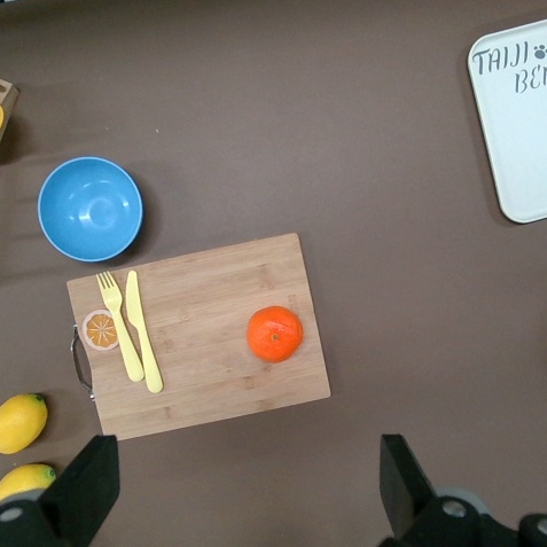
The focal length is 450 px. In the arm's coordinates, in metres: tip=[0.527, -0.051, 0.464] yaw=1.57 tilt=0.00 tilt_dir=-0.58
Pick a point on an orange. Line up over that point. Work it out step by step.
Orange: pixel (273, 328)
Going straight down, the gripper lands at: (272, 291)
Gap right in the image ≈ 0.001 m
Gap up in the image ≈ -0.040 m
Image right, in the arm's axes = (cos(yaw), sin(yaw)) = (cos(1.57), sin(1.57)) = (0.001, 1.000)
Image up, in the arm's axes = (-sin(yaw), cos(yaw)) = (-1.000, 0.001)
Move = gap right × image right + gap up × image up = 0.001 × (0.001, 1.000) + (-0.040) × (-1.000, 0.001) = (0.040, 0.001) m
New position = tip + move = (0.527, -0.051) + (0.040, 0.001) = (0.567, -0.050) m
Length of the move = √(0.040² + 0.001²) = 0.040 m
Lined up already (within 0.02 m)? 0.040 ≥ 0.02, so no
